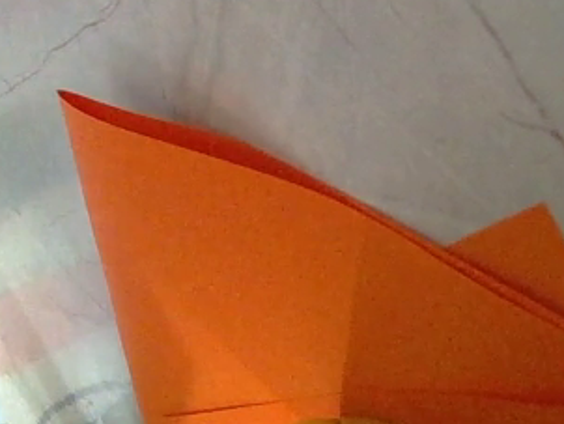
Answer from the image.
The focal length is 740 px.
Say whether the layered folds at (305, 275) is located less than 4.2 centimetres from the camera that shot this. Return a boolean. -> false
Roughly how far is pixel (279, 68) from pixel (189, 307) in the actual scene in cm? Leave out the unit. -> 4
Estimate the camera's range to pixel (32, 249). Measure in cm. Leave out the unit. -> 18
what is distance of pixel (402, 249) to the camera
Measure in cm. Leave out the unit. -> 7
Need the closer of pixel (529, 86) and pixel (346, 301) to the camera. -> pixel (529, 86)
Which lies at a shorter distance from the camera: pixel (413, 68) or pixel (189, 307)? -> pixel (413, 68)
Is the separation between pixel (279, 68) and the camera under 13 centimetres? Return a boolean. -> true
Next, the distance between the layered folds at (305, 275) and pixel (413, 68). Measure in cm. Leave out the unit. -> 3
